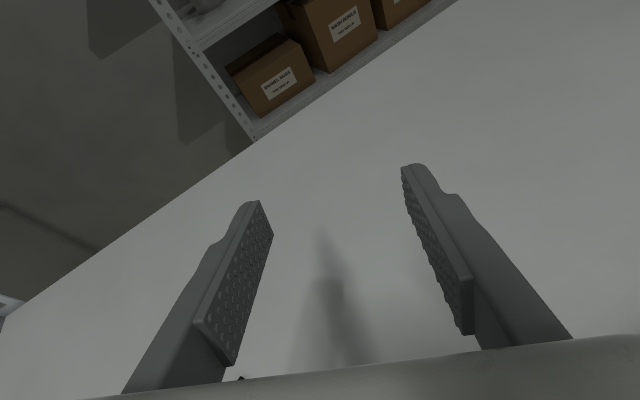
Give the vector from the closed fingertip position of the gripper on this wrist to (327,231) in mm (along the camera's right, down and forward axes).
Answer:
(0, 28, 97)

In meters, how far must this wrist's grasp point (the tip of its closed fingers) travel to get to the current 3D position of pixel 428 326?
0.101

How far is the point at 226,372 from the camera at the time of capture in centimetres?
20.4

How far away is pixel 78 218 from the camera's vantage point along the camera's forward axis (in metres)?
1.447

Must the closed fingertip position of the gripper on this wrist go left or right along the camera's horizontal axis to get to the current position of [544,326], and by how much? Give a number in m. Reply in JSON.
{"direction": "right", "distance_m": 0.035}

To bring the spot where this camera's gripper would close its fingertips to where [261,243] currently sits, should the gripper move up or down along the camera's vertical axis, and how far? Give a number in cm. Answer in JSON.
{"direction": "down", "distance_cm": 2.1}

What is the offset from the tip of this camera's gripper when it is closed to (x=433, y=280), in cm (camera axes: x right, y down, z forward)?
(6.7, 5.4, 4.2)

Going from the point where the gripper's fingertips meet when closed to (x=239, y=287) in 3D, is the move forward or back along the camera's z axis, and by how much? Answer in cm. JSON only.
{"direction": "back", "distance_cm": 4.2}

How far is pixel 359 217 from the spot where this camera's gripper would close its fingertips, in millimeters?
98

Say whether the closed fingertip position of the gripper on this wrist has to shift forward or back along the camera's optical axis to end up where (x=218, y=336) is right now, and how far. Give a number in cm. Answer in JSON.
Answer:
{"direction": "back", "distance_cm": 6.1}

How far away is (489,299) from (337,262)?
165mm

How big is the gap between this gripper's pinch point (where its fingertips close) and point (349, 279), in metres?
0.089

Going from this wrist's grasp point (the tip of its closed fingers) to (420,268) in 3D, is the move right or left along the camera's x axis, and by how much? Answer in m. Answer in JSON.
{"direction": "right", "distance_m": 0.061}

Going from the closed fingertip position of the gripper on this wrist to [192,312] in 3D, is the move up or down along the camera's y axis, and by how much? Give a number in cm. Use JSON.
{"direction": "down", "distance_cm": 3.4}

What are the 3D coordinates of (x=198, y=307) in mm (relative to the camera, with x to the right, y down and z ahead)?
(-36, 31, 85)

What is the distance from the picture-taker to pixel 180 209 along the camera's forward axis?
34.4 centimetres

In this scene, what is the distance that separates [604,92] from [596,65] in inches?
1.41

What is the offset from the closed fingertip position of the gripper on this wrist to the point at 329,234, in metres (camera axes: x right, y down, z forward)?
(0.002, 0.030, 0.095)

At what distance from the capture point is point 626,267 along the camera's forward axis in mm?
155

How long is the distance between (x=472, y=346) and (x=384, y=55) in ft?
1.133
